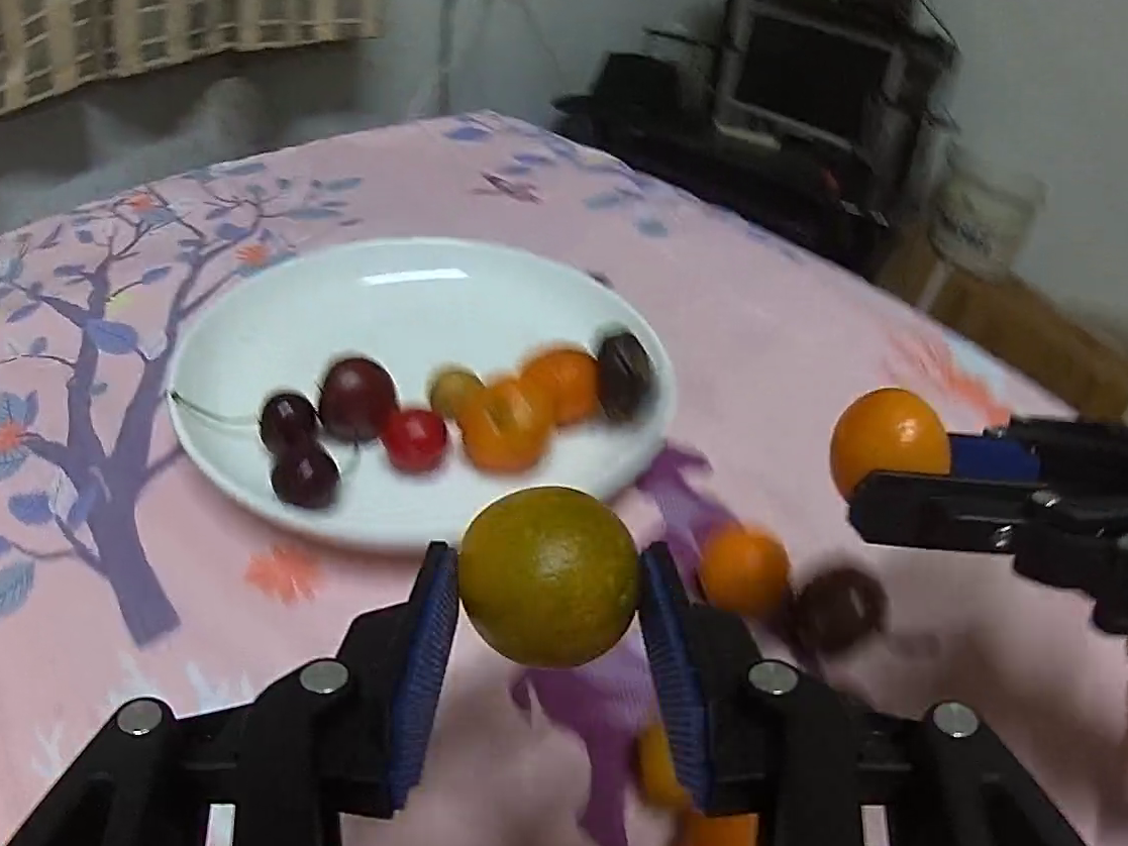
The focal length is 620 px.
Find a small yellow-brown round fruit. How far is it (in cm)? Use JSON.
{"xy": [545, 561], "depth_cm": 11.1}
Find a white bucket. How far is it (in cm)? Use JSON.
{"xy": [984, 210], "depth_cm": 106.5}
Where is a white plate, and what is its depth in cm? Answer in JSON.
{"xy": [416, 306], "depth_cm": 38.6}
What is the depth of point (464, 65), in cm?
115.8
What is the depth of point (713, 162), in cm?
113.7
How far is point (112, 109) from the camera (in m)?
0.743
